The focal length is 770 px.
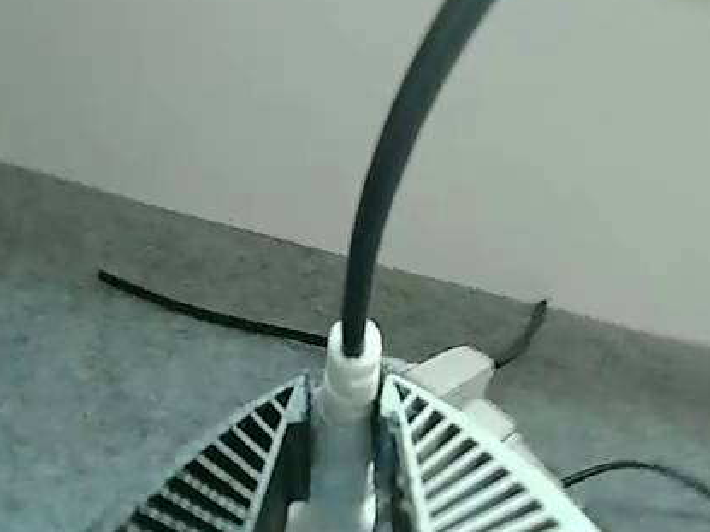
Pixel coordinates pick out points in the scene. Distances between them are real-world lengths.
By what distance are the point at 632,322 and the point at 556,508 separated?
428mm

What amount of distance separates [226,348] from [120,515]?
0.905 feet

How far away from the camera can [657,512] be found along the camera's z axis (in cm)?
33.5

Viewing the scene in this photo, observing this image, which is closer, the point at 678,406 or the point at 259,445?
the point at 259,445

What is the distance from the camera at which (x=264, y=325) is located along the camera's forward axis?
15.01 inches

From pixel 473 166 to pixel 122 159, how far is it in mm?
207

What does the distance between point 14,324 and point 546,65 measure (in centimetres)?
29.9

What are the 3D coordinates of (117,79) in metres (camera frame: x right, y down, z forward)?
(-0.135, -0.106, 0.441)

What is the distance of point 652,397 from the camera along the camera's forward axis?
0.418 m

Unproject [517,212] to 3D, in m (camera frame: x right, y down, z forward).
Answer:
(0.097, -0.032, 0.461)

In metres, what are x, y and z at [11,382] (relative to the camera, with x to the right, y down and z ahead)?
(-0.136, 0.046, 0.309)

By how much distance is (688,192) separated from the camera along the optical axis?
0.449 meters

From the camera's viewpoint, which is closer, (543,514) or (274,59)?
(543,514)

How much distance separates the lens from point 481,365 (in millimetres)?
352

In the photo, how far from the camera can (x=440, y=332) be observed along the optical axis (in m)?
0.423

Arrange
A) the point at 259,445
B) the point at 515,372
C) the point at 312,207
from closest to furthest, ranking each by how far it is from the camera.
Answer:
the point at 259,445, the point at 515,372, the point at 312,207

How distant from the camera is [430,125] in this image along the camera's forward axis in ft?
1.447

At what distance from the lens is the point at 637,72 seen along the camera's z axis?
1.379 ft

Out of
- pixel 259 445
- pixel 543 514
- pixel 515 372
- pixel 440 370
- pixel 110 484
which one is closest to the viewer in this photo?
pixel 543 514

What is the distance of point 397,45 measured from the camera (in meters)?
0.423

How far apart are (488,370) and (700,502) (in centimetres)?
11.2

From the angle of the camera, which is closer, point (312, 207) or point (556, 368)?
point (556, 368)

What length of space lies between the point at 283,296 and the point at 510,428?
0.495 feet
